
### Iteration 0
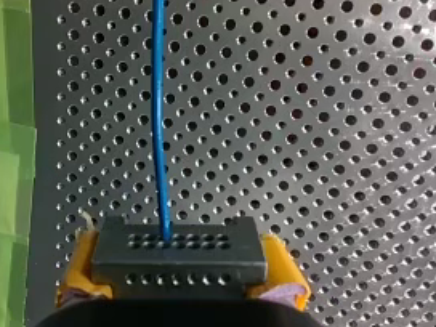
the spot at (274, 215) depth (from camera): 41.1 centimeters
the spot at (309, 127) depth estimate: 38.8 centimeters

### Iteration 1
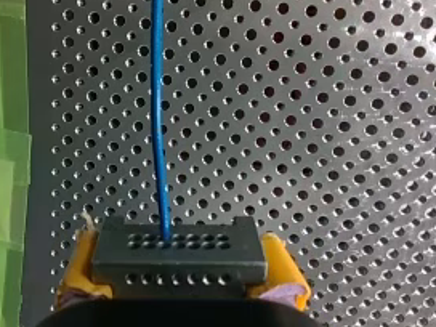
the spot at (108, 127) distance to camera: 39.3 centimeters
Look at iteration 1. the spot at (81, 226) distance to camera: 42.3 centimeters

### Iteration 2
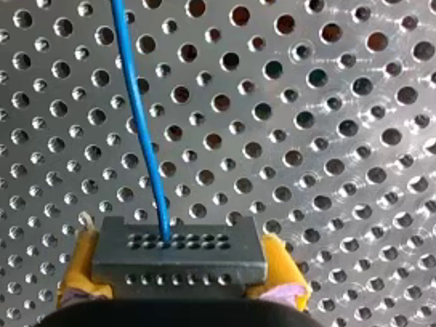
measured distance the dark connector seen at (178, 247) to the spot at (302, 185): 14.4 centimeters
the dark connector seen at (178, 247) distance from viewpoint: 11.5 centimeters
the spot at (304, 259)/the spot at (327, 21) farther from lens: The spot at (304, 259)
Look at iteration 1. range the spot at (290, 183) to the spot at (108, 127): 15.8 centimeters
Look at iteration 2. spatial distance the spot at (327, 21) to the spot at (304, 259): 12.2 centimeters
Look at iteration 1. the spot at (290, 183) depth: 40.3 centimeters
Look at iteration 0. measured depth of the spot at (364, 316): 43.7 centimeters
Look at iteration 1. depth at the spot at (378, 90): 37.5 centimeters
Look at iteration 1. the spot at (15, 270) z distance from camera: 44.0 centimeters
